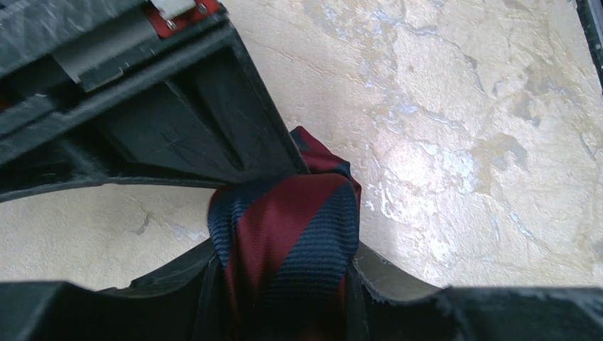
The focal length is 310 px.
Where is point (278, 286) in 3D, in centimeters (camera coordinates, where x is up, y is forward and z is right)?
(-3.8, 10.0, -0.9)

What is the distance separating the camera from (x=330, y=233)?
104 mm

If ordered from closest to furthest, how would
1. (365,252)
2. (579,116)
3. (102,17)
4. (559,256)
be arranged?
(102,17), (365,252), (559,256), (579,116)

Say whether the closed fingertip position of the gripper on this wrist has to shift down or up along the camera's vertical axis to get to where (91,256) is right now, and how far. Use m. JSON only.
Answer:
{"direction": "down", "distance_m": 0.019}

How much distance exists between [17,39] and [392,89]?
0.16m

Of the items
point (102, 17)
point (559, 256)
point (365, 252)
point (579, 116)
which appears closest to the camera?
point (102, 17)

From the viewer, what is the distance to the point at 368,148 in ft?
0.55

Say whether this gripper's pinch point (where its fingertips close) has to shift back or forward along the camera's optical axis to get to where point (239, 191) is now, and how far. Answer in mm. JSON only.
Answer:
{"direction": "back", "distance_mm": 33}

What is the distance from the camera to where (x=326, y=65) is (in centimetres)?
18.4

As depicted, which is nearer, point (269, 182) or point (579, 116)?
point (269, 182)

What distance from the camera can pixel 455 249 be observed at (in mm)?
152

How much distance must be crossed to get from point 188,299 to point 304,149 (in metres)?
0.10

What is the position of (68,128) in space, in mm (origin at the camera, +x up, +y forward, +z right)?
(12, 83, -65)

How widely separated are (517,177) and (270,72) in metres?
0.15

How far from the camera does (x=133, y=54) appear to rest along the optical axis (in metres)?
0.08

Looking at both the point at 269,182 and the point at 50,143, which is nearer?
the point at 50,143

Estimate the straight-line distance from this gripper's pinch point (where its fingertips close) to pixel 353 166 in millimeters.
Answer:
46

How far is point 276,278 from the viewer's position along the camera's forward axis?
100 millimetres

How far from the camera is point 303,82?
0.594ft

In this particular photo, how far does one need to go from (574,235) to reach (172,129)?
19.1cm

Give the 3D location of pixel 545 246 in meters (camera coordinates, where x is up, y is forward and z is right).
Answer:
(-0.037, 0.151, 0.120)

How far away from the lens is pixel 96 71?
3.03 inches

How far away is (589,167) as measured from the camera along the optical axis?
0.16 m

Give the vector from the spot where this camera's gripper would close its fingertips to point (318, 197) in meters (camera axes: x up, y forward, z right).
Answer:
(0.015, -0.037, 0.012)

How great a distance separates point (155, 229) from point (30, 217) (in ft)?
0.22

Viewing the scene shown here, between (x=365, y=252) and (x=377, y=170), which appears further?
(x=377, y=170)

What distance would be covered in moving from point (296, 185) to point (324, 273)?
34 mm
